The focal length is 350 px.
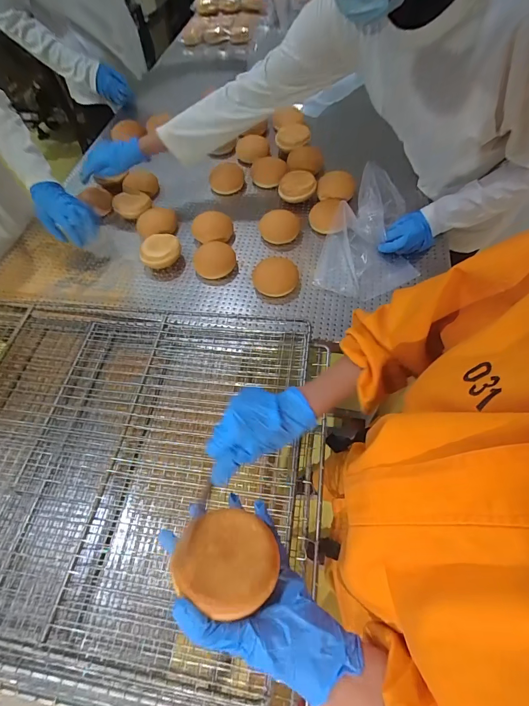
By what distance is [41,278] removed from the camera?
2.710 feet

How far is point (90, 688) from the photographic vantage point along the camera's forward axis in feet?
1.352

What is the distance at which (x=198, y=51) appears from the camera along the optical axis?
1.530m

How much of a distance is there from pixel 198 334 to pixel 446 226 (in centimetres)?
58.4

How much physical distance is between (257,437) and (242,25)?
183.6cm

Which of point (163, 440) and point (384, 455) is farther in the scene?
point (163, 440)

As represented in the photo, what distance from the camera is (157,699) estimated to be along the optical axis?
1.321 ft

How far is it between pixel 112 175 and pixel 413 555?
3.447 feet

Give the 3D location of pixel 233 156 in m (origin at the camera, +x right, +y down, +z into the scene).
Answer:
(-0.094, -0.585, 1.030)

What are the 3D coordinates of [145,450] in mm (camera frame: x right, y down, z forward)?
(-200, 164, 581)

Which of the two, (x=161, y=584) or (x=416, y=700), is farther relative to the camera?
(x=161, y=584)

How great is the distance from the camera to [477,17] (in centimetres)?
46.4

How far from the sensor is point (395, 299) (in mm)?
430

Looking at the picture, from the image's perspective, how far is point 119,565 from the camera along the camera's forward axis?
0.490m

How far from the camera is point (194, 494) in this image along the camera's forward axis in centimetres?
52.8

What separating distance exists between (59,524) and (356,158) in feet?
4.024

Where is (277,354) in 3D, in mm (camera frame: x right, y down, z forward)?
(24, 3, 636)

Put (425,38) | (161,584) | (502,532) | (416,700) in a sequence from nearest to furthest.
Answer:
(502,532) → (416,700) → (161,584) → (425,38)

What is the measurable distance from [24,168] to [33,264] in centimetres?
21.6

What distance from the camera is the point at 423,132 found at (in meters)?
0.719

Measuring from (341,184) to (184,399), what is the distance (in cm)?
67.8

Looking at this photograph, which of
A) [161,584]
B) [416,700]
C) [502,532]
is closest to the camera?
[502,532]
